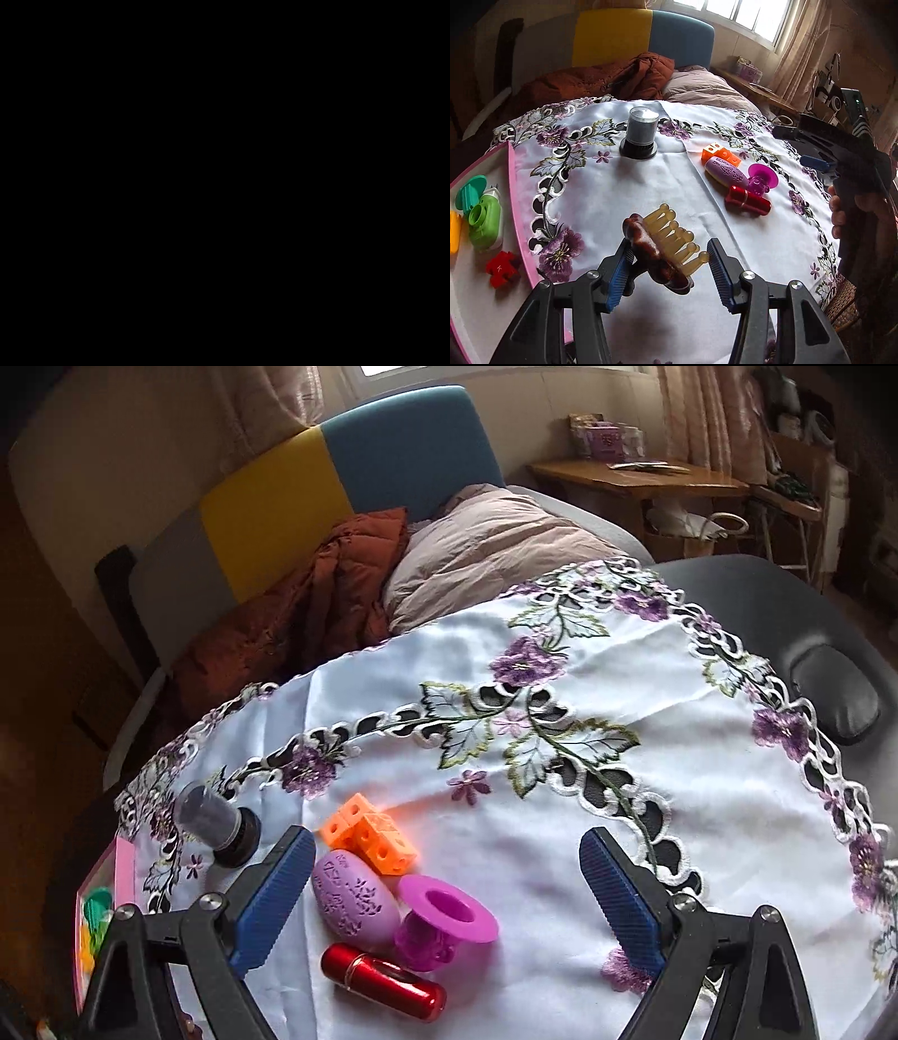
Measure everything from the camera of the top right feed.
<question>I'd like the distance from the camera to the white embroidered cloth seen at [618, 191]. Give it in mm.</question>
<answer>202 mm</answer>
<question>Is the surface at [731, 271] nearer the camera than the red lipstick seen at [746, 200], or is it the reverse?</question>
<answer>the surface at [731, 271]</answer>
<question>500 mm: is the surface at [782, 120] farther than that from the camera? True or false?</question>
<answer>true</answer>
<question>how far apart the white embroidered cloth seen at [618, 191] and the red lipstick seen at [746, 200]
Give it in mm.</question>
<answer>168 mm</answer>
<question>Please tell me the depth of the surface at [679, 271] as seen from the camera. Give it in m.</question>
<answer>0.085 m</answer>
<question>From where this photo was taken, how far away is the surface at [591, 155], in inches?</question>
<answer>8.9 in</answer>
